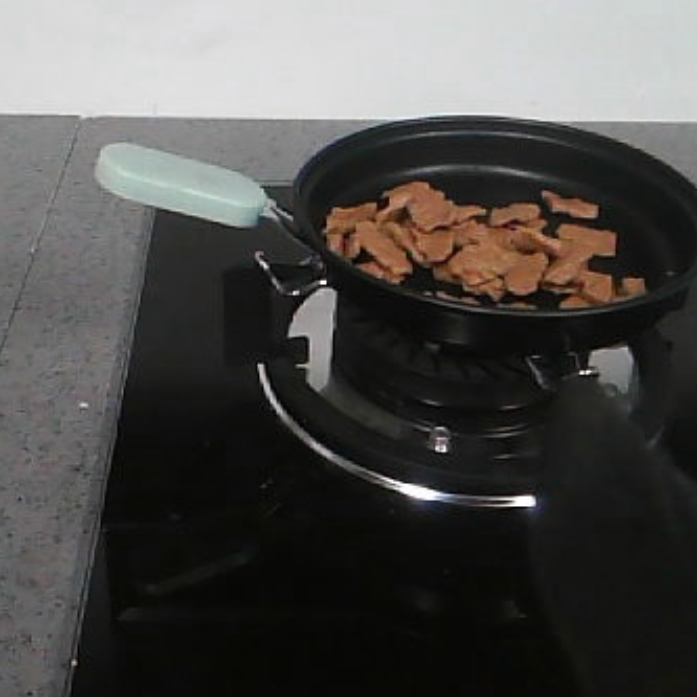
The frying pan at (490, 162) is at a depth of 48.4 cm.
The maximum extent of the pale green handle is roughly 6.6 cm.
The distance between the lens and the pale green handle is 37.2 cm.
